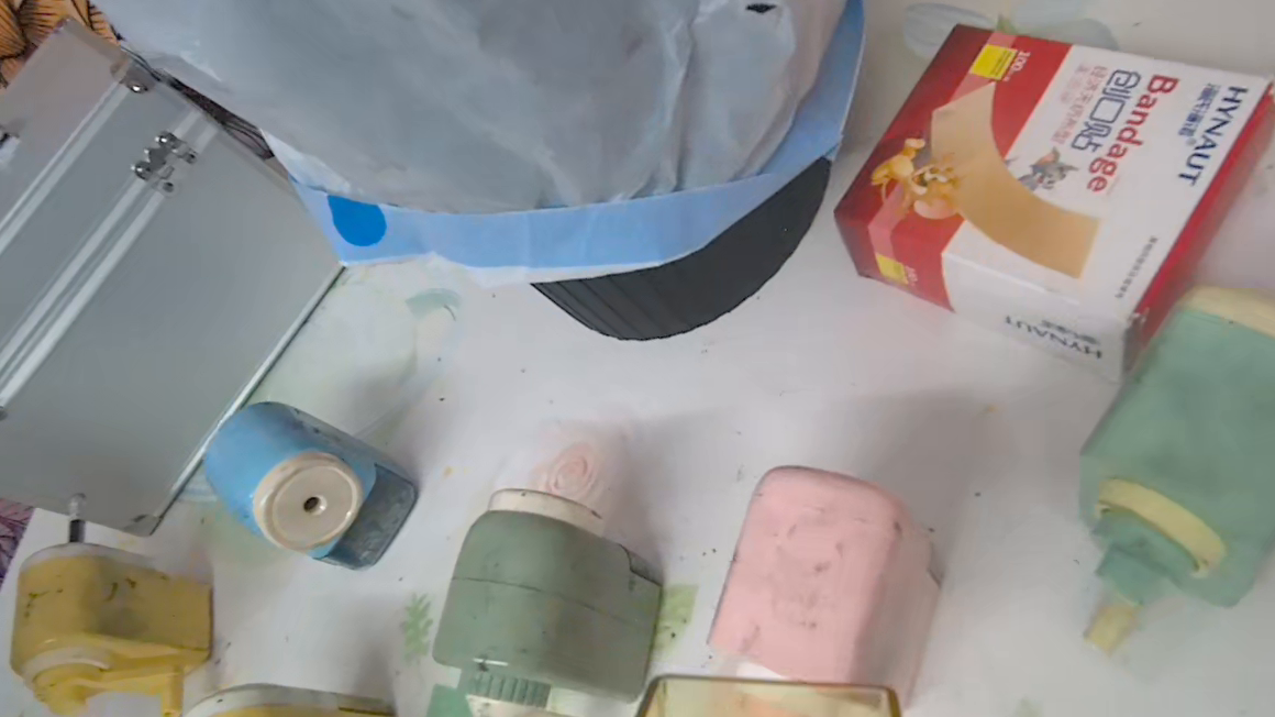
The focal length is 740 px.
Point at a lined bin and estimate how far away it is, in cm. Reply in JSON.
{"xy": [506, 36], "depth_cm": 21.8}
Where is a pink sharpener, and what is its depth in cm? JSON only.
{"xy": [822, 574], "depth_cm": 22.7}
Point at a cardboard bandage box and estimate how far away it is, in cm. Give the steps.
Pixel: (1057, 185)
Endpoints: (894, 118), (1215, 233)
Span in pixels = sqrt((1215 - 894)^2 + (233 - 118)^2) = 341 px
Real span: about 13.2 cm
Depth = focal length * real span / span in pixels = 740 * 13.2 / 341 = 28.6 cm
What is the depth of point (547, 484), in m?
0.388
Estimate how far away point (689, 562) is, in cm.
33.7
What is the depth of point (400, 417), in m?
0.452
